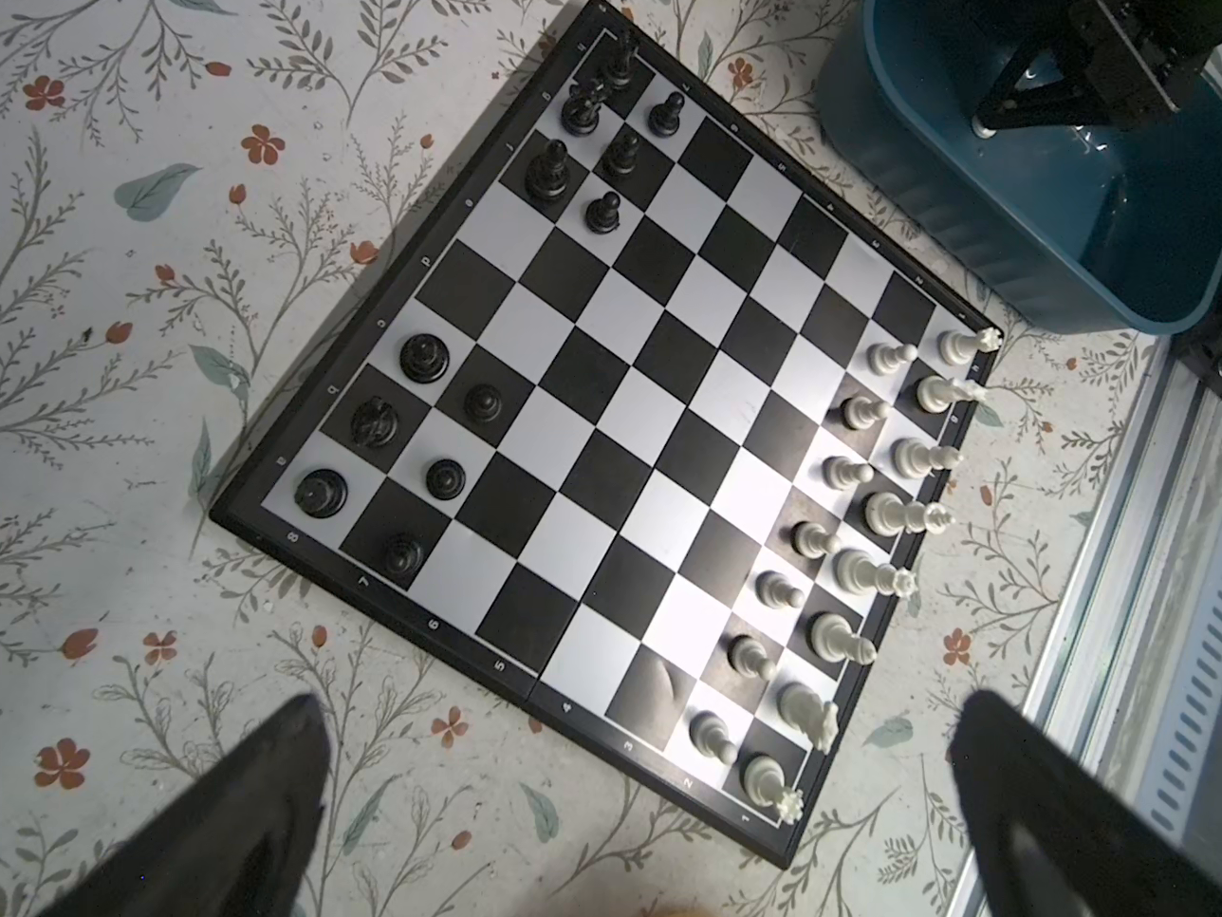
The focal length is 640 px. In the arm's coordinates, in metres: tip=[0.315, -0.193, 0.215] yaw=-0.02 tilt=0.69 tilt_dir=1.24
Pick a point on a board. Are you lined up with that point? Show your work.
Board: at (617, 404)
Where the gripper would land if it went straight down: (527, 578)
Offset right in the image ≈ 0.039 m
Offset up in the image ≈ 0.070 m
Image right, in the arm's axes = (cos(yaw), sin(yaw)) = (cos(-0.02), sin(-0.02)) = (1.000, -0.020)
Image up, in the arm's axes = (-sin(yaw), cos(yaw)) = (0.020, 1.000)
Move = offset right × image right + offset up × image up = 0.039 × (1.000, -0.020) + 0.070 × (0.020, 1.000) = (0.040, 0.069) m
Target = tip + move = (0.315, -0.193) + (0.040, 0.069) = (0.355, -0.124) m
Length of the move = √(0.040² + 0.069²) = 0.080 m
Lined up (within 0.02 m)? 0.080 ≥ 0.02, so no
